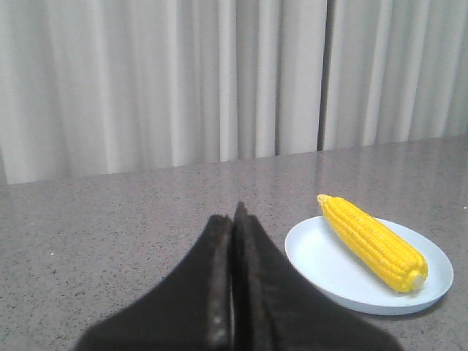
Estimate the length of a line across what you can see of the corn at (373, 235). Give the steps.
Real size ≈ 4.8 cm
Edges: (357, 254), (384, 225)
Apparent size = sqrt((384 - 357)^2 + (254 - 225)^2) = 40 px
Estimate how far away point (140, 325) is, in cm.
5.7
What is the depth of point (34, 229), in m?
0.525
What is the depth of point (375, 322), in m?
0.348
